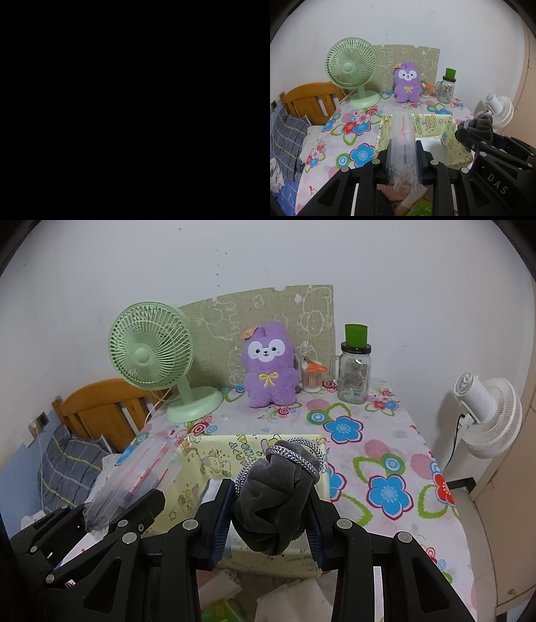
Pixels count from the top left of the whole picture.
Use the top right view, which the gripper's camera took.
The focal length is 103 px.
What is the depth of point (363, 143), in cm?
30.0
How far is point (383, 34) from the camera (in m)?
0.404
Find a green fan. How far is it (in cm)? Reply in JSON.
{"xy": [351, 70], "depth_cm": 30.6}
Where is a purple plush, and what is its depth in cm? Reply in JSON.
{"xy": [408, 82], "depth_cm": 47.1}
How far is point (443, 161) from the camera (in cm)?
25.6
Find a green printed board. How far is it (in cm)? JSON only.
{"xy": [429, 60], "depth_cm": 51.0}
